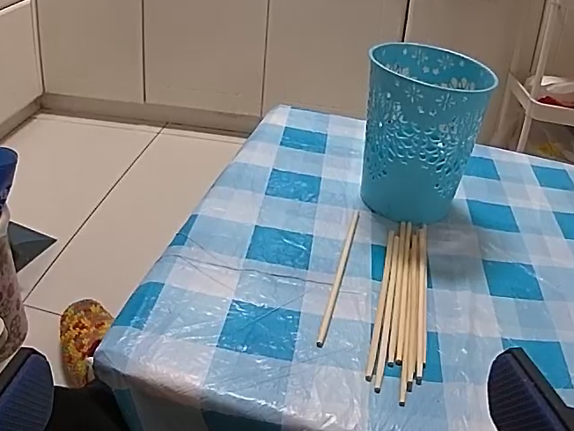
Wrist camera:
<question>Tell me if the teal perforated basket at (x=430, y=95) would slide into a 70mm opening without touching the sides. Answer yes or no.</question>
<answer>No</answer>
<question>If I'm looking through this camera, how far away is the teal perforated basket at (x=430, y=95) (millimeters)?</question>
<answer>About 462mm</answer>
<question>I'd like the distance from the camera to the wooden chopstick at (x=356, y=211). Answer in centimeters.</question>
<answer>About 56.0cm</answer>
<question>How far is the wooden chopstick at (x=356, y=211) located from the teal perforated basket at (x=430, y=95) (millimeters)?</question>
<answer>About 152mm</answer>
